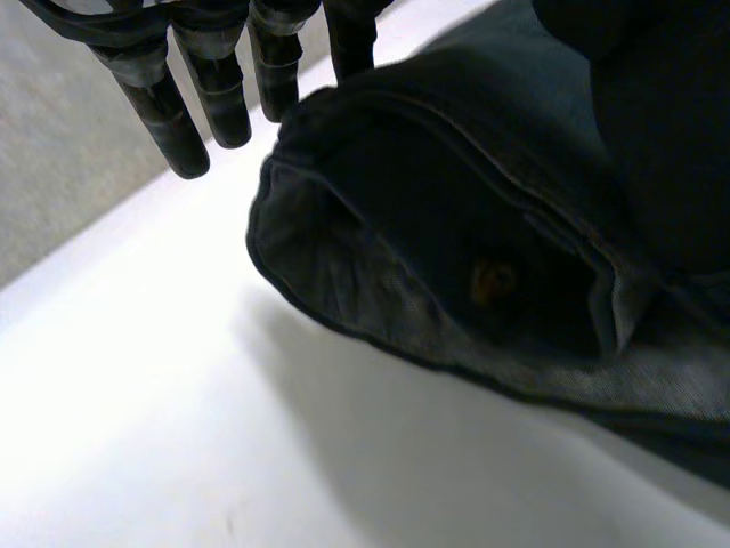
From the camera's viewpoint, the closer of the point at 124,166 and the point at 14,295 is the point at 14,295.
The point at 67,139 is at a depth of 0.512 metres.
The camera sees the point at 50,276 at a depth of 0.467 metres.
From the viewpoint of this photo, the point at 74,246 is 0.516 metres away.
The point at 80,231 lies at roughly 0.545 metres from the camera.
